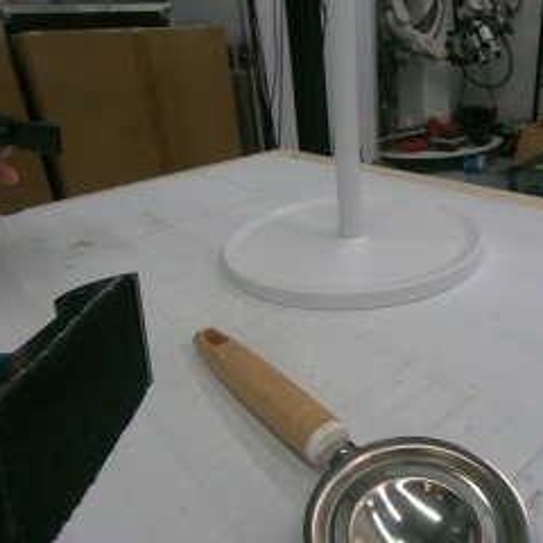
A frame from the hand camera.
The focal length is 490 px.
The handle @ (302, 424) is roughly 2 cm across.
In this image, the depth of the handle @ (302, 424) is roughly 20 cm.
